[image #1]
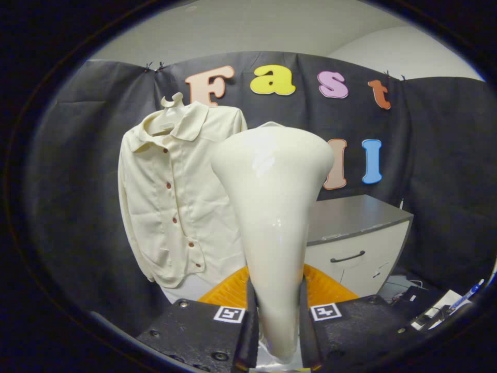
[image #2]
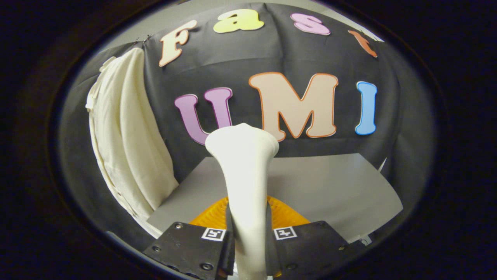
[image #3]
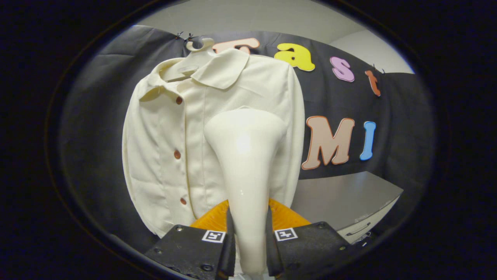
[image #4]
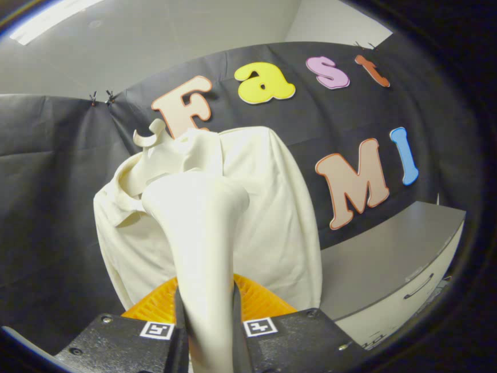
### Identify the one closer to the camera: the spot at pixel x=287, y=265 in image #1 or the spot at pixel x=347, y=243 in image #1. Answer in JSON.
{"result": "spot at pixel x=287, y=265 in image #1"}

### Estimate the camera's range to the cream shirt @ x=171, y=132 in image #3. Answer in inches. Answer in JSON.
{"result_in": 7.1}

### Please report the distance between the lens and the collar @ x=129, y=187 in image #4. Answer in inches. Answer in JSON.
{"result_in": 11.1}

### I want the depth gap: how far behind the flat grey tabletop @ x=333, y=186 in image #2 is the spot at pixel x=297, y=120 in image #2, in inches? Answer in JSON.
{"result_in": 8.9}

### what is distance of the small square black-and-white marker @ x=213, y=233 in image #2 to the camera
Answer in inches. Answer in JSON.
{"result_in": 2.3}

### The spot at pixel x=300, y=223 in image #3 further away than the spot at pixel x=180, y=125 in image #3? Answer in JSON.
{"result": false}

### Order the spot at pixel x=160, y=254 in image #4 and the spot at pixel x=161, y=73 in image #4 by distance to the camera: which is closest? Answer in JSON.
{"result": "spot at pixel x=160, y=254 in image #4"}

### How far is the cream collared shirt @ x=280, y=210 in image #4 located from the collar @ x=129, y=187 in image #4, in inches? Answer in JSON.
{"result_in": 10.4}

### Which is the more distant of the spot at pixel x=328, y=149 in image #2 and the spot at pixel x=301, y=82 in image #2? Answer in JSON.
{"result": "spot at pixel x=328, y=149 in image #2"}

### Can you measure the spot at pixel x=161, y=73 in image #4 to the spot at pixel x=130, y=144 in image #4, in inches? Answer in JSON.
{"result_in": 17.4}

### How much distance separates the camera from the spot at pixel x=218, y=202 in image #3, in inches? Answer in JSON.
{"result_in": 7.1}

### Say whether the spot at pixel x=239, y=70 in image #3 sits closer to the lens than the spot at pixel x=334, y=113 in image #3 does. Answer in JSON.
{"result": true}

